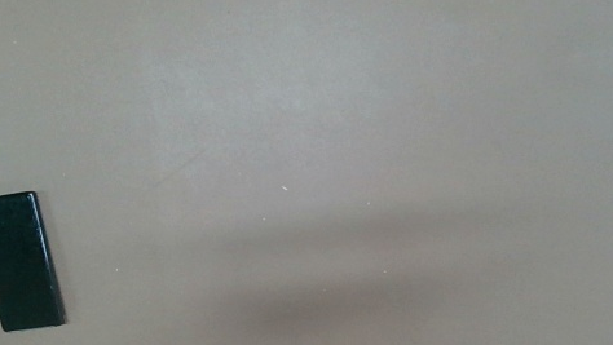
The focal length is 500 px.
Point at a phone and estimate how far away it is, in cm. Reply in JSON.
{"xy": [8, 220], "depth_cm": 56.4}
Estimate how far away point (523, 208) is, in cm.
55.9
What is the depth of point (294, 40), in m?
0.530
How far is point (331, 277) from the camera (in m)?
0.575
